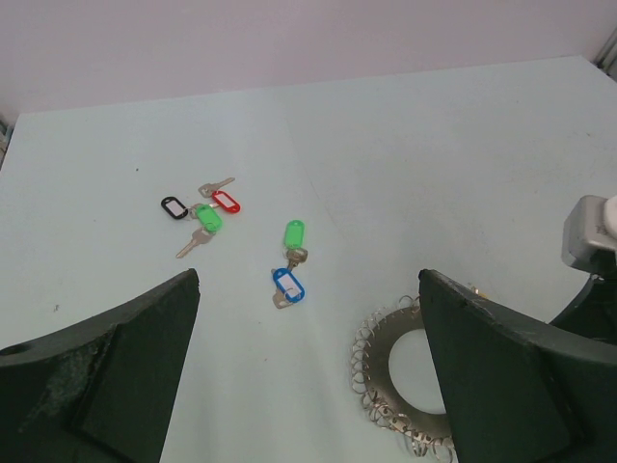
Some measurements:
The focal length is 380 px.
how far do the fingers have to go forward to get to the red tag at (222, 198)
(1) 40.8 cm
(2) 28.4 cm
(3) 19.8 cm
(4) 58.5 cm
2
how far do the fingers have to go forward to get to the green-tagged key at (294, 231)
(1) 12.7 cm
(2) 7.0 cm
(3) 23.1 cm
3
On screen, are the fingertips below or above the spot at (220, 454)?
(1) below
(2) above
2
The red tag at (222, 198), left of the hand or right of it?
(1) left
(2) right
1
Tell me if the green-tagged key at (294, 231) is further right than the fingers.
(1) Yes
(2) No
2
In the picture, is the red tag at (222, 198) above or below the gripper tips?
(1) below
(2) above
2
